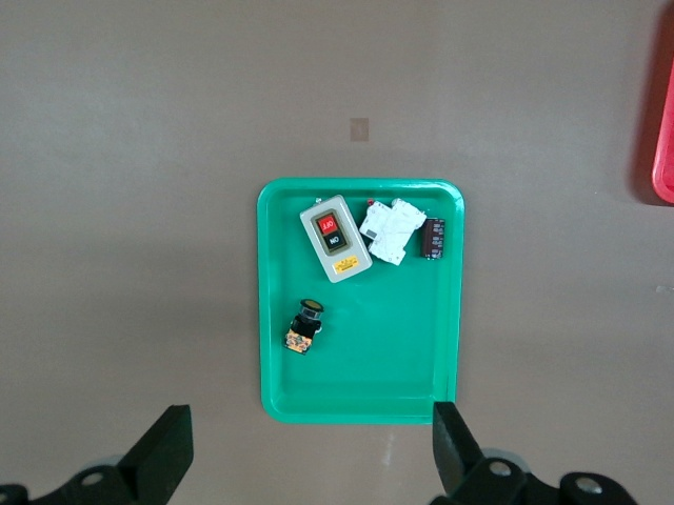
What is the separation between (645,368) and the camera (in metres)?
0.574

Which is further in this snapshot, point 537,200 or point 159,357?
point 159,357

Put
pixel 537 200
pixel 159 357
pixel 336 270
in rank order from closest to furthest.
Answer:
pixel 336 270 < pixel 537 200 < pixel 159 357

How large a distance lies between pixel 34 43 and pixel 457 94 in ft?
1.778

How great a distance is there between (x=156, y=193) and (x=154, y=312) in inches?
6.53

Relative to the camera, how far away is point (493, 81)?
518 mm

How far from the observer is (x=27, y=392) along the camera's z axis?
0.586m

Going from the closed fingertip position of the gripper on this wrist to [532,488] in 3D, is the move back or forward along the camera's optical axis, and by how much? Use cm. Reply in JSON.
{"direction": "back", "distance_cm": 6.4}

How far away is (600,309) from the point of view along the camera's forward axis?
22.13 inches

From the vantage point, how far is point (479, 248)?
0.551 metres

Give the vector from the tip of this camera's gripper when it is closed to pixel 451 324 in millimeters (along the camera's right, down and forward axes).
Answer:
(157, 27, 376)

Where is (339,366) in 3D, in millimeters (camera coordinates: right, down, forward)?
(-1, 154, 575)

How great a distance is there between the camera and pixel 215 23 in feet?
1.672

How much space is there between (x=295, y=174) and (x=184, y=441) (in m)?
0.429

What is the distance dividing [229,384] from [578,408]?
504 millimetres

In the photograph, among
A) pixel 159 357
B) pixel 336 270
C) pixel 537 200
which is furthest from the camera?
pixel 159 357

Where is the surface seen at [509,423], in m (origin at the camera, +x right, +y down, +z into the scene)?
(0.245, 0.242, 0.588)

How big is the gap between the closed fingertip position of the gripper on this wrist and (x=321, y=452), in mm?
488

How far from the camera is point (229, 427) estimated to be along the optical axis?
23.30 inches

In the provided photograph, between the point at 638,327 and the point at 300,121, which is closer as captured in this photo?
the point at 300,121

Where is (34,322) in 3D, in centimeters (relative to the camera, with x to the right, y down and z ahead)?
(-43.1, 9.2, 57.0)

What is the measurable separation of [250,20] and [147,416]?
0.561 m

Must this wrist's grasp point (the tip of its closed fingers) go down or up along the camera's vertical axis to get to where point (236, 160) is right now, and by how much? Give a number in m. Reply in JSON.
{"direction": "up", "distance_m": 0.189}

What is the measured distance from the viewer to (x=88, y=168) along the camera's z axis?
21.18 inches

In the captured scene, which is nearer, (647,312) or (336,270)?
(336,270)

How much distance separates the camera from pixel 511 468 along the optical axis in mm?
102

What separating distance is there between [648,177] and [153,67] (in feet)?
2.169
